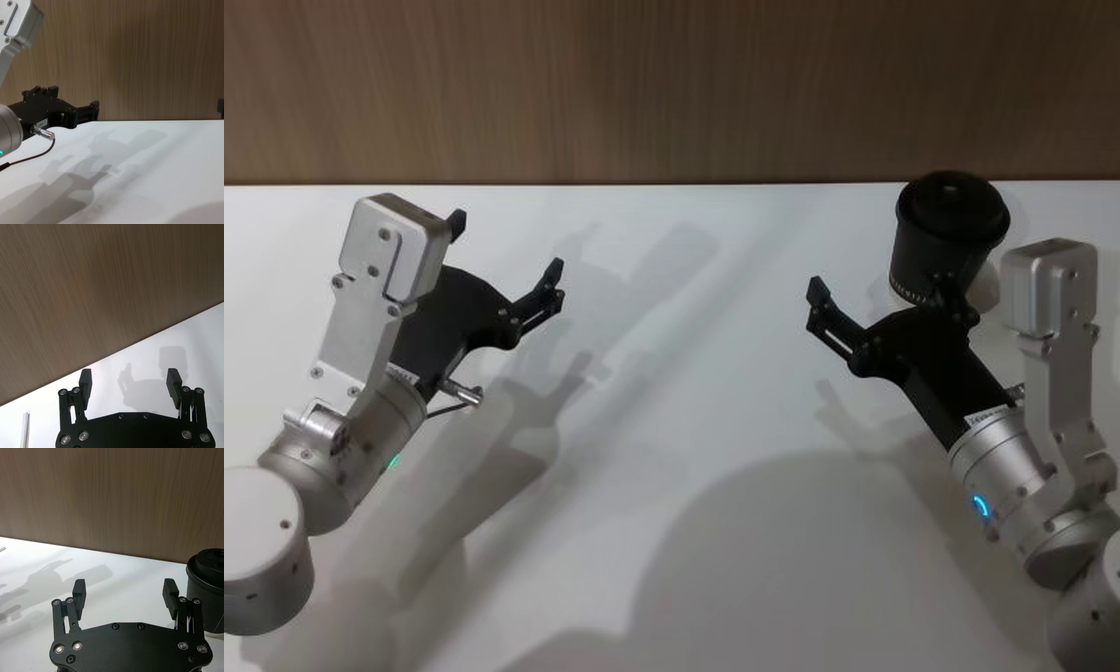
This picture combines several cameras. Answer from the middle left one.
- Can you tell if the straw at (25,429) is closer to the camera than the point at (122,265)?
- Yes.
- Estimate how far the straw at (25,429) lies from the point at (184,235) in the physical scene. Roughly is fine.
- About 0.48 metres.
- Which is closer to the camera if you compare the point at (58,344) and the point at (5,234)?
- The point at (5,234).
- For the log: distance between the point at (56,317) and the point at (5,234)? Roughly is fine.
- About 0.14 metres.
